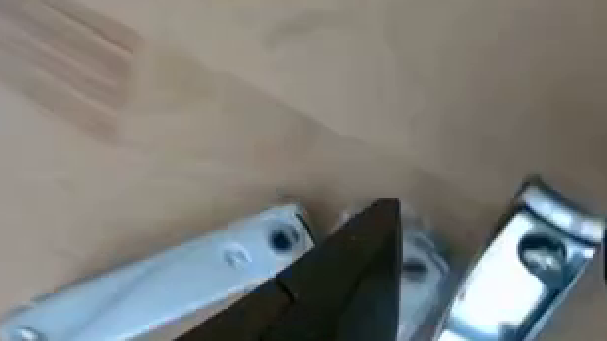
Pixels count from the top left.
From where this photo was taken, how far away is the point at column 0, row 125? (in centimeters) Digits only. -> 15.8
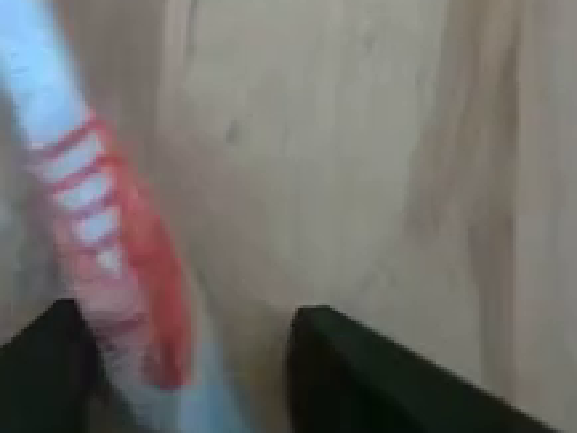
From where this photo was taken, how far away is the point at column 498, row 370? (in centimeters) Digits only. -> 10.6
